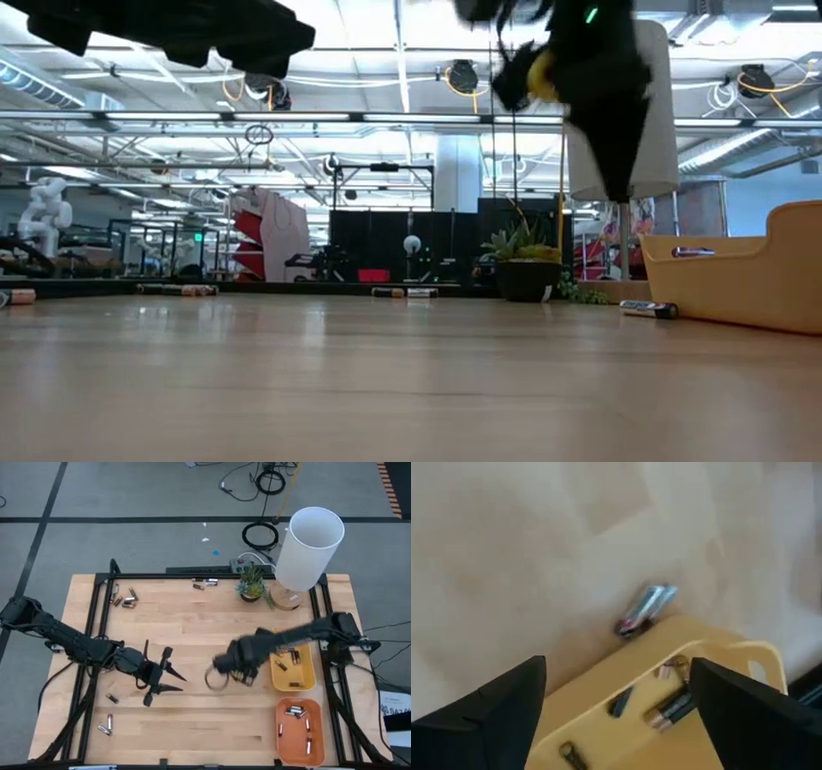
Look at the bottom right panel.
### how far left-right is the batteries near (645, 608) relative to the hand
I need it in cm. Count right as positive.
+2.8

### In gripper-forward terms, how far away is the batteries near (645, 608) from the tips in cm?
10.4

